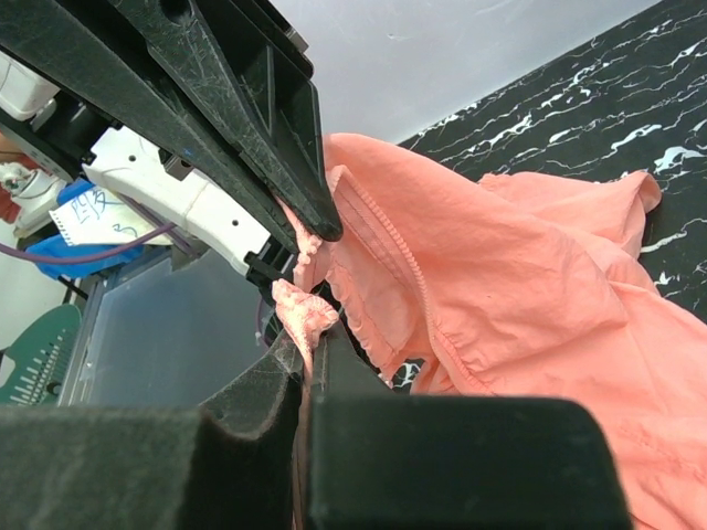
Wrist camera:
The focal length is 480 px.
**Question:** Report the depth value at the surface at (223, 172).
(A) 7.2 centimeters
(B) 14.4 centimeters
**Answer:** B

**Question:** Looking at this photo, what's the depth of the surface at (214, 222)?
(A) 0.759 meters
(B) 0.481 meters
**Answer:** B

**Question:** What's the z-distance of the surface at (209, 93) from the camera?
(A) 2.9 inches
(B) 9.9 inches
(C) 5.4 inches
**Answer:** C

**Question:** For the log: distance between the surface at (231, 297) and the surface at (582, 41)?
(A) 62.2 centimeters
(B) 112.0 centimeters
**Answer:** A

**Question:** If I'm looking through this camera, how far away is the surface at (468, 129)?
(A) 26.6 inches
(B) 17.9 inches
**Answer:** A

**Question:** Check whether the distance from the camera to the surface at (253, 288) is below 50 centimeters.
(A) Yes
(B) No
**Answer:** B

